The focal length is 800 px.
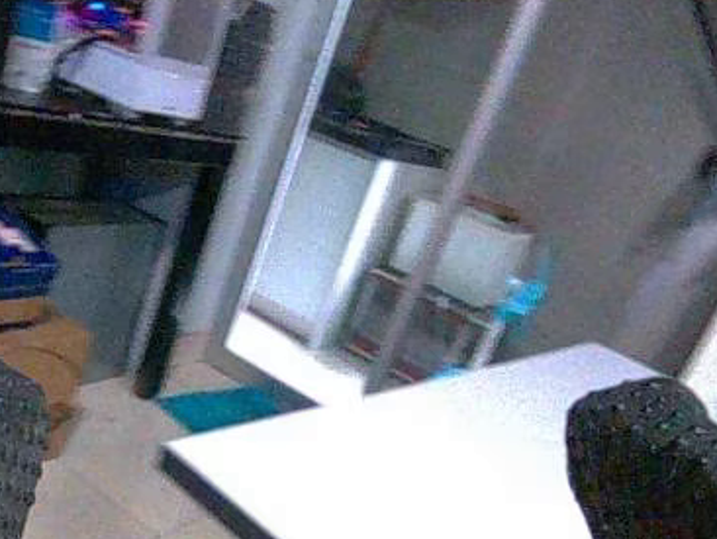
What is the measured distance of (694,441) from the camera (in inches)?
3.32

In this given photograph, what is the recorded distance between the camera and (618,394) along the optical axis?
9.9 cm

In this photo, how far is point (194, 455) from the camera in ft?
1.402

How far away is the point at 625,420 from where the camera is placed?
0.094 meters

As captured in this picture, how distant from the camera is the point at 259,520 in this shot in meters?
0.394

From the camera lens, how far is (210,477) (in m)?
0.416

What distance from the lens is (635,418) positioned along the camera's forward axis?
0.093 meters

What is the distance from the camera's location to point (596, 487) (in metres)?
0.098

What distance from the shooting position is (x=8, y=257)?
1.280m
